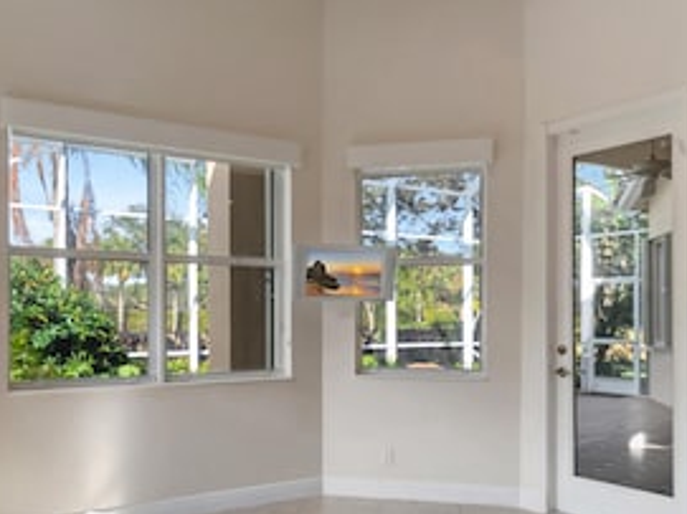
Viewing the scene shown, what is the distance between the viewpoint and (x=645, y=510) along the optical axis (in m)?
4.18

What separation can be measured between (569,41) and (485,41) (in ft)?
1.78

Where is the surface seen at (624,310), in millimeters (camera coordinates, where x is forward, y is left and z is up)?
(4405, -1581, -310)

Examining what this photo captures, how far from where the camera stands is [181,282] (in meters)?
4.61

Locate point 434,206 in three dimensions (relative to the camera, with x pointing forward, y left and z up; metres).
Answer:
(5.05, -0.59, 0.32)

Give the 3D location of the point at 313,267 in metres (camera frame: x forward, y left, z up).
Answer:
(4.80, 0.20, -0.07)

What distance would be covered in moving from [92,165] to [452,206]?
2.28 m

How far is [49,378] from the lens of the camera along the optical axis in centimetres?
407

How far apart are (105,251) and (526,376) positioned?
267 centimetres

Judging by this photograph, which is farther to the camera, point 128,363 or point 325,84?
point 325,84

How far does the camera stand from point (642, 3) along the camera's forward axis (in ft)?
14.0

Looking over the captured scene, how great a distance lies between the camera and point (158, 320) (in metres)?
4.47

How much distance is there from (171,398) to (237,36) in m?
2.28

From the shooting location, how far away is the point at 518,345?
484 cm

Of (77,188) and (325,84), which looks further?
(325,84)

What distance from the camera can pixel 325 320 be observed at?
198 inches

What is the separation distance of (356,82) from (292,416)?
2242mm

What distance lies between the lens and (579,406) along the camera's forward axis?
180 inches

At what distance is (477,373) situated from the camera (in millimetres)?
4931

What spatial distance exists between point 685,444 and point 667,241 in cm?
107
